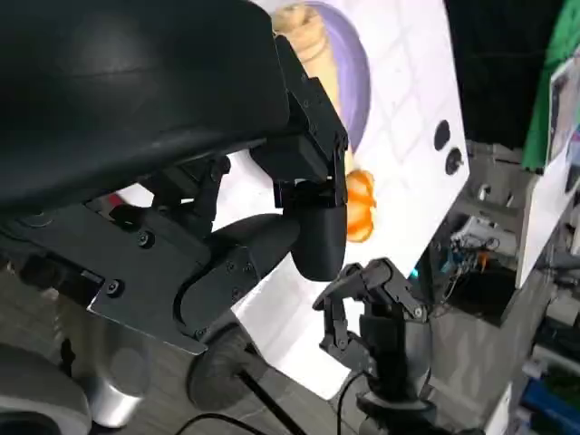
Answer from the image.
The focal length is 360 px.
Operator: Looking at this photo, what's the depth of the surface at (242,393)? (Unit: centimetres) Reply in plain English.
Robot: Along the camera's viewing axis, the surface at (242,393) is 155.3 centimetres out.
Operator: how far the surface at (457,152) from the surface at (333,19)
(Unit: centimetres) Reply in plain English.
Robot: From the surface at (457,152) to the surface at (333,19) it is 46.0 centimetres.
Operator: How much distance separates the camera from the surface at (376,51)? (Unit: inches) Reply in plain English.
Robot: The camera is separated from the surface at (376,51) by 19.0 inches.
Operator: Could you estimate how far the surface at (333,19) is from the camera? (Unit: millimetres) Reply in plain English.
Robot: The depth of the surface at (333,19) is 385 millimetres.
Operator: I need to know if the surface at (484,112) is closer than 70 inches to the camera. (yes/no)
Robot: yes
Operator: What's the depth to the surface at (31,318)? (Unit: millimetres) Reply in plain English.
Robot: The surface at (31,318) is at a depth of 998 millimetres.
